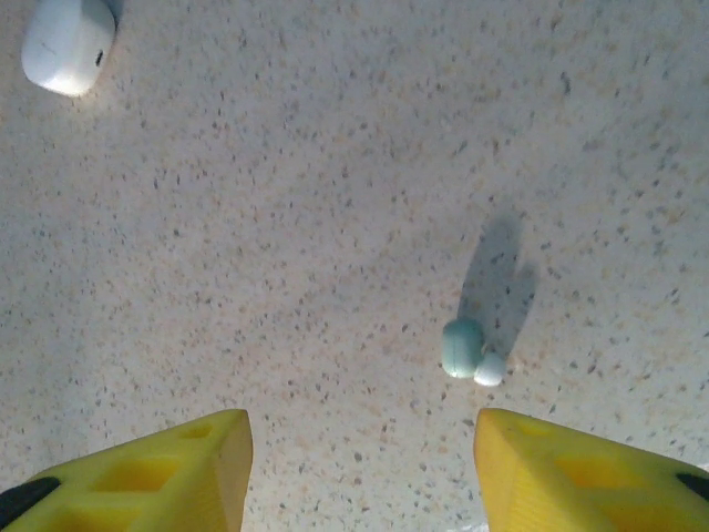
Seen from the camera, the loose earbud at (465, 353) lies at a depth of 15.6 cm.
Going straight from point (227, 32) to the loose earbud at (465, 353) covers 19.5 cm.
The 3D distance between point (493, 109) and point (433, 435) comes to 13.0 cm.
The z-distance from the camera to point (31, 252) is 27.4 cm.
